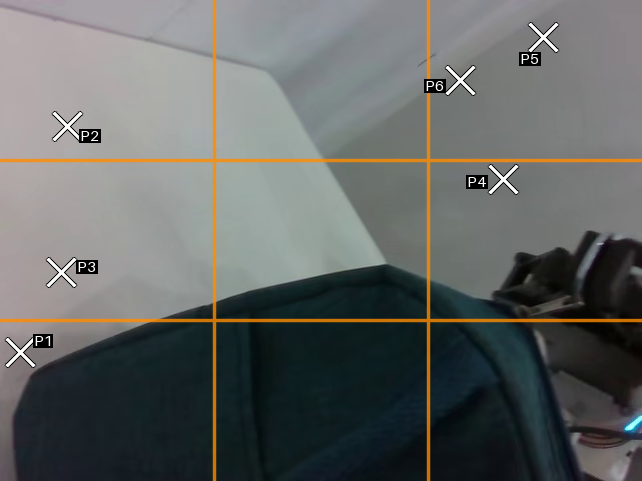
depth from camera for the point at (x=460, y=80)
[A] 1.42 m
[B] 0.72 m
[A] 1.42 m
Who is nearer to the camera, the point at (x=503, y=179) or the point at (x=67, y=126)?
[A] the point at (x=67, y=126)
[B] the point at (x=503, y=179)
[A] the point at (x=67, y=126)
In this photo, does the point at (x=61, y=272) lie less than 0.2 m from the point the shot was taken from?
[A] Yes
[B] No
[B] No
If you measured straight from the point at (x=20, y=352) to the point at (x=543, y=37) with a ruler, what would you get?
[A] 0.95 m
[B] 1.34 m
[B] 1.34 m
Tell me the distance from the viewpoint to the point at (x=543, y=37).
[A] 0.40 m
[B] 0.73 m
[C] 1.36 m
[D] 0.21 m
[C] 1.36 m
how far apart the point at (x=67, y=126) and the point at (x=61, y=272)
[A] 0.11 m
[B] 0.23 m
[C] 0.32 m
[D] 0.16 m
[A] 0.11 m
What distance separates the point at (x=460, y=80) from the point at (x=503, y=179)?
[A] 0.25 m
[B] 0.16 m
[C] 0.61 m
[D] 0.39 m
[A] 0.25 m
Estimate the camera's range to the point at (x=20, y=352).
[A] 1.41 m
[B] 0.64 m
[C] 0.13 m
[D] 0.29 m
[D] 0.29 m
